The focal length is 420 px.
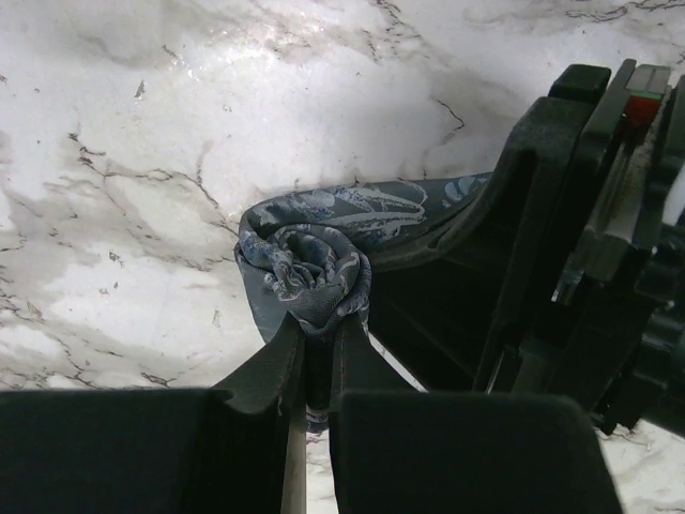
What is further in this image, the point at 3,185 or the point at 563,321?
the point at 3,185

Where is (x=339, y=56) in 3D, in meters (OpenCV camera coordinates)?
(-0.002, -0.078, 0.158)

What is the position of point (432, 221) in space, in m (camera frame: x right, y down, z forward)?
(0.031, -0.015, 0.151)

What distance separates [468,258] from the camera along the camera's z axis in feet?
0.362

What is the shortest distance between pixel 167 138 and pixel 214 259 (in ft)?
0.181

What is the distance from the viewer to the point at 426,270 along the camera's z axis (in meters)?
0.135

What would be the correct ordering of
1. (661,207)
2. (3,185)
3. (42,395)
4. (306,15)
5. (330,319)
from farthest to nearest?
(3,185)
(306,15)
(330,319)
(661,207)
(42,395)

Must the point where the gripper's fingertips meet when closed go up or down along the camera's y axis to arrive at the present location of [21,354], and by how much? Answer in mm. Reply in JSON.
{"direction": "down", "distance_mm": 29}

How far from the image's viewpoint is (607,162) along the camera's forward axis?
8.0 centimetres

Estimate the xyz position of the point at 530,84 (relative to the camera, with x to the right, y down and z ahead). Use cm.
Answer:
(7.1, -6.8, 15.9)

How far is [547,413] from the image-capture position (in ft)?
0.107

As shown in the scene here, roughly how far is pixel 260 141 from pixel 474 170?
89mm

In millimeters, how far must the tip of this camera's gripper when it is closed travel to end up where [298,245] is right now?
28

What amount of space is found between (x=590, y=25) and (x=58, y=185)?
222 millimetres

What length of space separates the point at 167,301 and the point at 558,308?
0.557 ft

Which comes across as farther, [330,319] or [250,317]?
[250,317]

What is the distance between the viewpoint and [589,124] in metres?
0.078

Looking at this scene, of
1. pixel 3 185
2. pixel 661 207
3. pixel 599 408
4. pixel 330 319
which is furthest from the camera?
pixel 3 185

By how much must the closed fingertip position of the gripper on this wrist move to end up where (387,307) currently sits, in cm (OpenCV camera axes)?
(2.2, -0.2, 0.7)

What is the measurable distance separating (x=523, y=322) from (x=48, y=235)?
20.1 cm

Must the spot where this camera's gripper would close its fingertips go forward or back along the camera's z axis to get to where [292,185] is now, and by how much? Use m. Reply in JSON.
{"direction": "forward", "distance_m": 0.028}

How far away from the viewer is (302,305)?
0.127 metres

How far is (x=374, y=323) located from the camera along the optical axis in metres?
0.165

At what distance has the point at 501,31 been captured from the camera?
0.501ft

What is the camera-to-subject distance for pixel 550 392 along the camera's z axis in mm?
95

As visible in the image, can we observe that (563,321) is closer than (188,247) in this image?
Yes
